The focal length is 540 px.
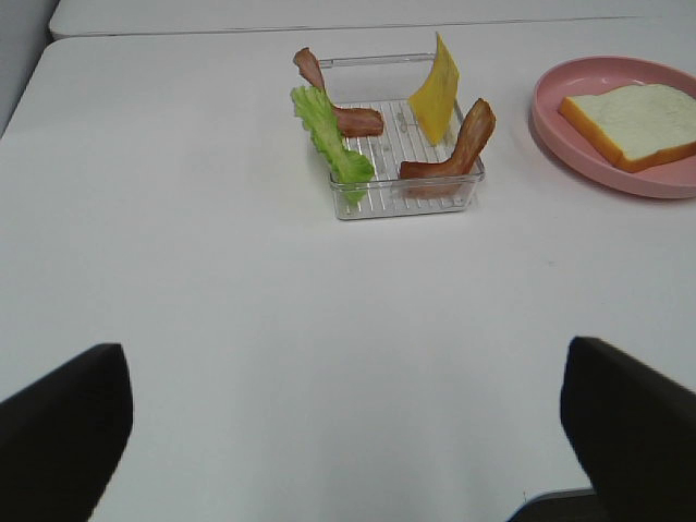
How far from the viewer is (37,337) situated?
15.80 inches

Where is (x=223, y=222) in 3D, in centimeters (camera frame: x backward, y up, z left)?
(-47.6, 3.4, 11.0)

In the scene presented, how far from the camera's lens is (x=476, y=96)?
0.600 meters

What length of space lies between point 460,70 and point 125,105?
0.381m

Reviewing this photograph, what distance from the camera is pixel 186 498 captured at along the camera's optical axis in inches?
13.25

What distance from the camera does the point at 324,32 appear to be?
2.220 ft

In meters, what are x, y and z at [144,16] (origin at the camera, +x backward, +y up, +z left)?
(-0.688, 0.316, 0.264)

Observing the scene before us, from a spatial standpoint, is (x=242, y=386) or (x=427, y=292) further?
(x=427, y=292)

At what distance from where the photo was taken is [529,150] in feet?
1.788

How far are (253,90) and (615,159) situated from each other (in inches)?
15.10

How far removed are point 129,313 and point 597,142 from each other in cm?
46.0

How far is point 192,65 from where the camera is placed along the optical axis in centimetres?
62.3

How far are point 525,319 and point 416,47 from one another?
1.297 feet

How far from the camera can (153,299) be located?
0.425 m

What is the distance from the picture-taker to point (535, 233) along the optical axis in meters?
0.477

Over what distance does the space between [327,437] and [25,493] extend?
29.0cm

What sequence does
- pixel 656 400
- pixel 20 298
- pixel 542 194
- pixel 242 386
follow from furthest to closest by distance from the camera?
pixel 542 194 → pixel 20 298 → pixel 242 386 → pixel 656 400

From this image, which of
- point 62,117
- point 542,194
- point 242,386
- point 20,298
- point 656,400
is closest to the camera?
point 656,400

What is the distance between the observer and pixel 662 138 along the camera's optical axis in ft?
1.704

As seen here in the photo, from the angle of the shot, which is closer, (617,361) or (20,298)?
(617,361)

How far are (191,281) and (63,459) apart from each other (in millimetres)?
350

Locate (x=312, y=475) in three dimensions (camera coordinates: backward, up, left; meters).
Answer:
(-0.346, -0.134, 0.023)

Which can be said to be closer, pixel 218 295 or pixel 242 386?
pixel 242 386
